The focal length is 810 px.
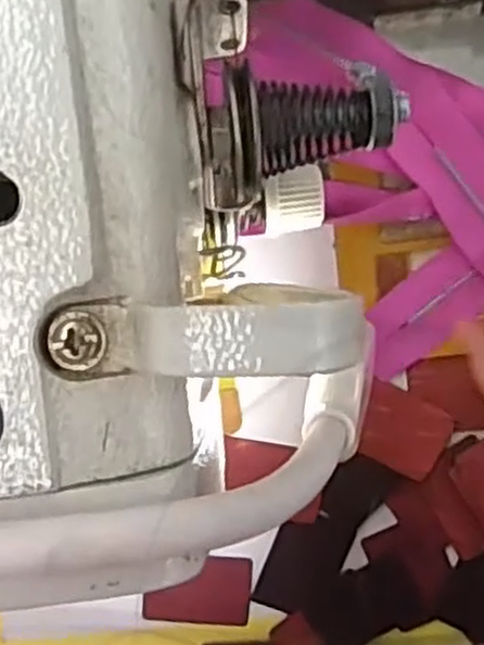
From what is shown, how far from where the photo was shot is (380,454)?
378 mm

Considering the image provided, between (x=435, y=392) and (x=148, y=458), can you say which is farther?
(x=435, y=392)

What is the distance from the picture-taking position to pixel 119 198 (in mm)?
123

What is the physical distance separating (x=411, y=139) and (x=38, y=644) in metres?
0.291

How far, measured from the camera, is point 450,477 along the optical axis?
0.382m

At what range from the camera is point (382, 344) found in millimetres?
375

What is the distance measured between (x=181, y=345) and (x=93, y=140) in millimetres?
33

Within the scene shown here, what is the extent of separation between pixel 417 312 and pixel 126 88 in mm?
269

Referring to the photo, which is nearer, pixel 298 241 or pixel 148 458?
pixel 148 458

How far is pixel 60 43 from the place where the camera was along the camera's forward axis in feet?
0.381

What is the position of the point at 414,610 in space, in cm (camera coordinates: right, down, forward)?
(8.3, 13.9, 38.9)

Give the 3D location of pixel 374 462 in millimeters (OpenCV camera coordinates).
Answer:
(61, 65, 379)

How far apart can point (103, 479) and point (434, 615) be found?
31.4 cm

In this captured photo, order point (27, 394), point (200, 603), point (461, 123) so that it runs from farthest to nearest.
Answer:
point (200, 603) → point (461, 123) → point (27, 394)

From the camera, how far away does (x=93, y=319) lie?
12.1 centimetres

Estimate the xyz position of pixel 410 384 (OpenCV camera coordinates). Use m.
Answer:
(0.077, 0.030, 0.382)

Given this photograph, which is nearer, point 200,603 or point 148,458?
point 148,458

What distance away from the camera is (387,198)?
0.355 m

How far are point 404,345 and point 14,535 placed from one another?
286 millimetres

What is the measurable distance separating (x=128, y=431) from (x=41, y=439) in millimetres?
14

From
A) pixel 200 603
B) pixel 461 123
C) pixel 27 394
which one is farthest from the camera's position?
pixel 200 603

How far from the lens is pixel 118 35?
0.123 metres

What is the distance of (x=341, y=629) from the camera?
15.18 inches
